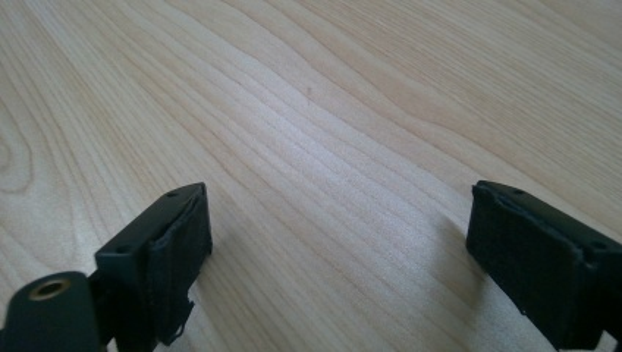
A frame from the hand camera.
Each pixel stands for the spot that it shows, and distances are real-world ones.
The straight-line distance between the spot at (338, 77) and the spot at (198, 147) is 6.5 centimeters.
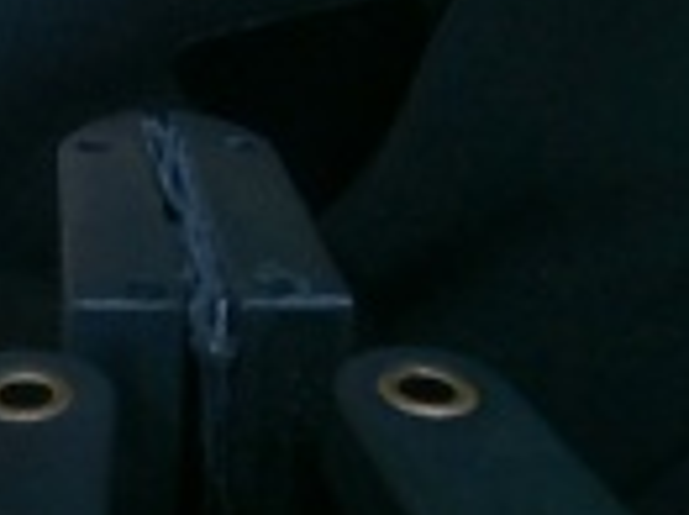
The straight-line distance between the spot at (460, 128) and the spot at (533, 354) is 2.4 centimeters.
